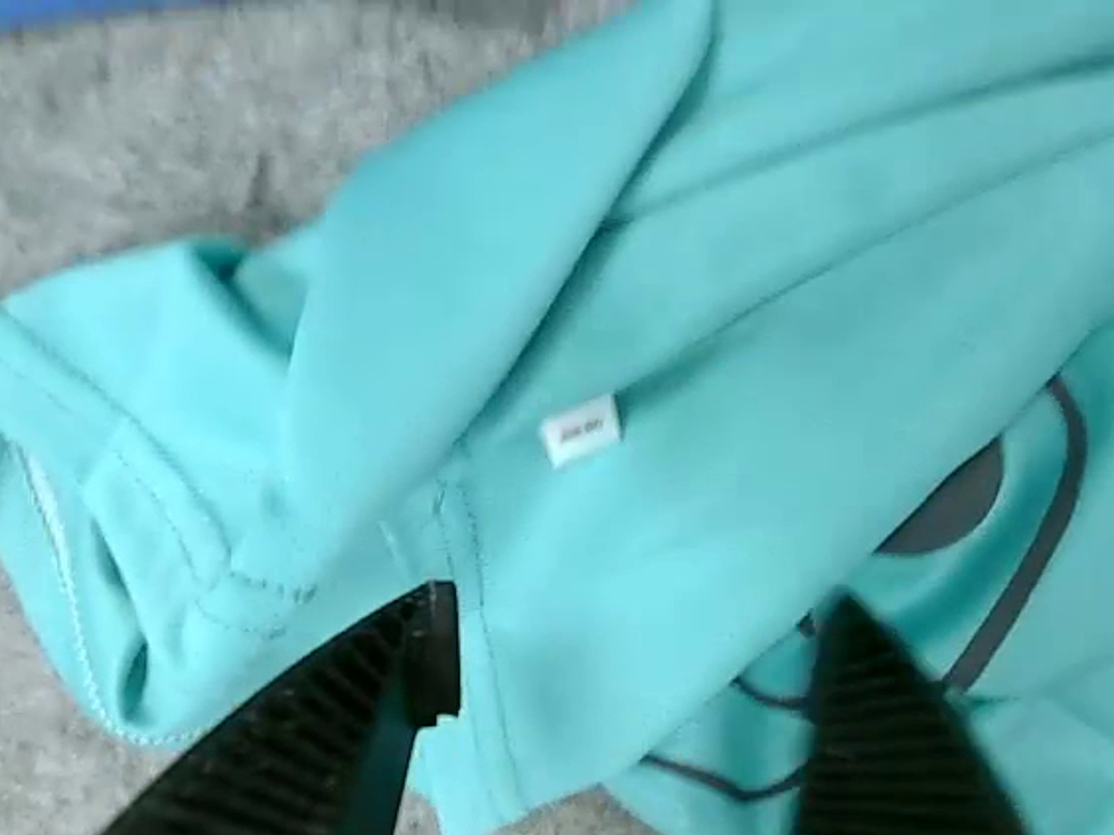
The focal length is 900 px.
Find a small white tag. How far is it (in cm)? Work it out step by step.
Location: (579, 427)
Edges: (543, 447), (616, 416)
Size in the image = sqrt((616 - 543)^2 + (447 - 416)^2) = 79 px
Actual size: about 1.4 cm
Distance = focal length * actual size / size in the image = 900 * 1.4 / 79 = 15.9 cm
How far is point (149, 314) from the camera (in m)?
0.172
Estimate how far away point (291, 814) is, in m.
0.087
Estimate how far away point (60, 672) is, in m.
0.198
